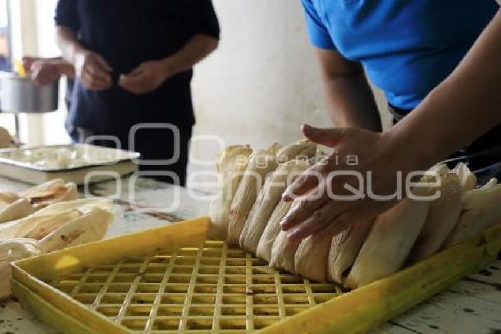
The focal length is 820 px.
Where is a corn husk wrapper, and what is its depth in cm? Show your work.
Position in the image: (388, 241)
Edges: (353, 287), (426, 192)
Apparent size = √((426 - 353)² + (287 - 192)²) = 120 px
Real size ≈ 14.0 cm
Depth = focal length × real size / apparent size = 820 × 14.0 / 120 = 95.7 cm
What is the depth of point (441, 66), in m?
1.348
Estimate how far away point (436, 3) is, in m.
1.281
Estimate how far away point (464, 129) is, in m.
0.937
